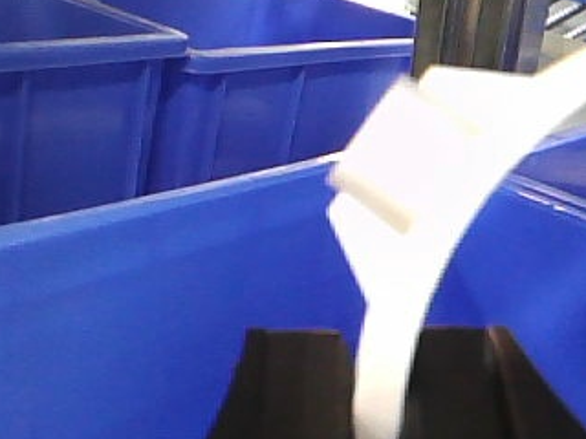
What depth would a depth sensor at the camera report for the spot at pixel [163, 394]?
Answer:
As far as I can tell, the spot at pixel [163, 394] is 46.9 centimetres from the camera.
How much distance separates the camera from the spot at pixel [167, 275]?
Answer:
The distance from the camera to the spot at pixel [167, 275] is 44.1 centimetres.
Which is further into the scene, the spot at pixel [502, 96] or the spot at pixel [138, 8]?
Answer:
Comparing the spot at pixel [138, 8] and the spot at pixel [502, 96], the more distant object is the spot at pixel [138, 8].
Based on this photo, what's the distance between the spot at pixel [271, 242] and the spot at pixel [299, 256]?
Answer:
The distance separating the spot at pixel [271, 242] and the spot at pixel [299, 256] is roughly 2.9 centimetres.
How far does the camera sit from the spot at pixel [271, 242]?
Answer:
The camera sees the spot at pixel [271, 242] at a depth of 49.0 centimetres.
